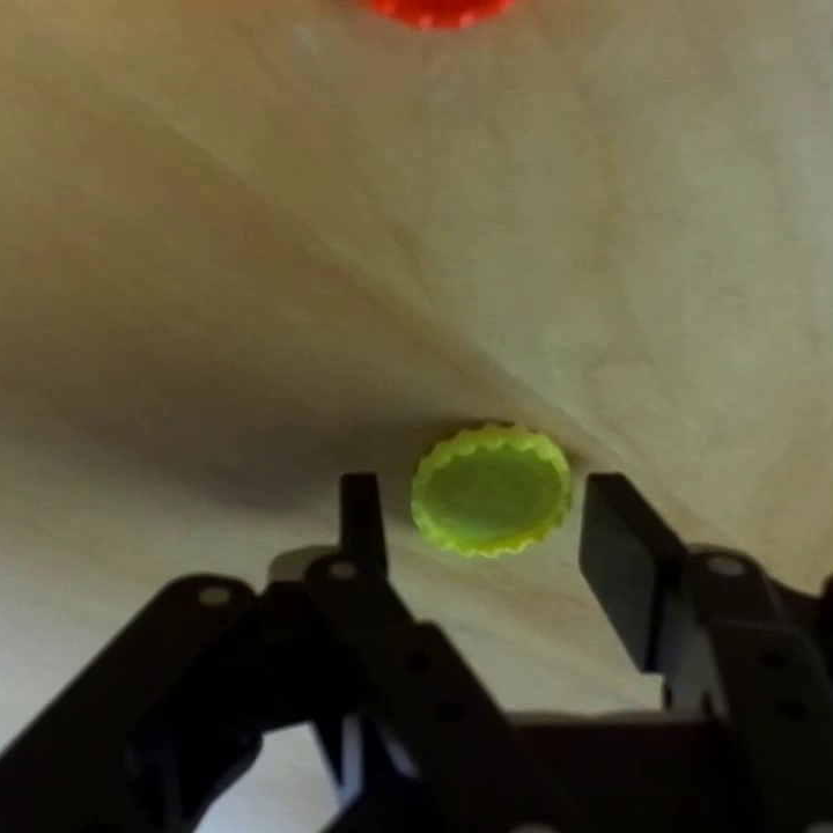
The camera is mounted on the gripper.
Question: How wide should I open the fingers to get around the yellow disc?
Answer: 1.2 inches

